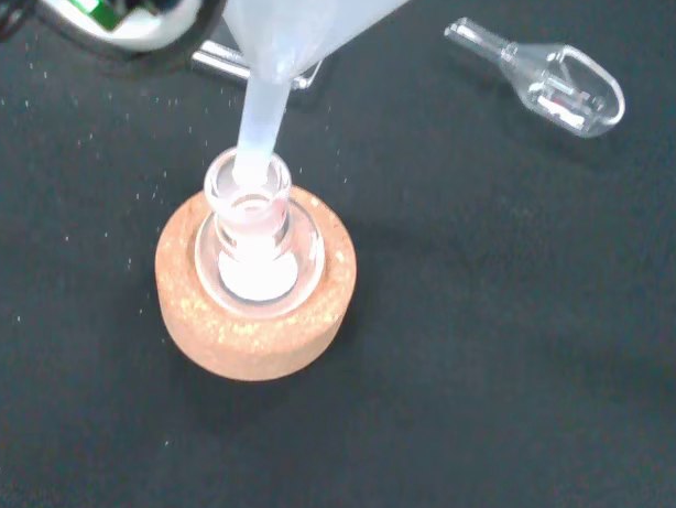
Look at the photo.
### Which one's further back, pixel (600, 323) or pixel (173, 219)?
Pixel (600, 323)

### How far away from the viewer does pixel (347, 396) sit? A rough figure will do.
About 276mm

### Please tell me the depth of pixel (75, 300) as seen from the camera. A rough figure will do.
About 276mm

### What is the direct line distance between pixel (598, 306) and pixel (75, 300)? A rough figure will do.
About 234mm

